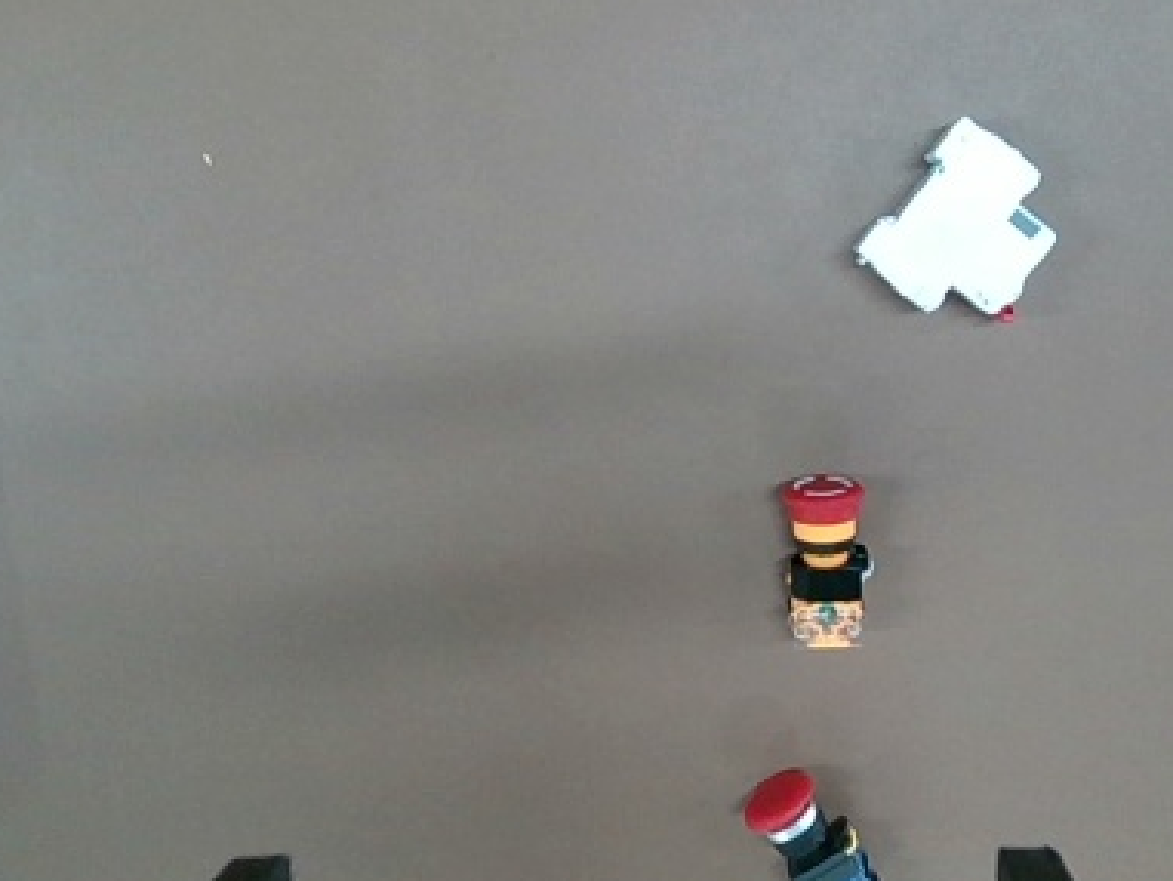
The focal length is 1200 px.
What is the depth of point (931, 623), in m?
0.585
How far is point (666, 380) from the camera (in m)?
0.567
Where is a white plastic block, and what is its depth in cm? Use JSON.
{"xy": [952, 220], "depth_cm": 51.9}
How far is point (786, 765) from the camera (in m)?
0.601
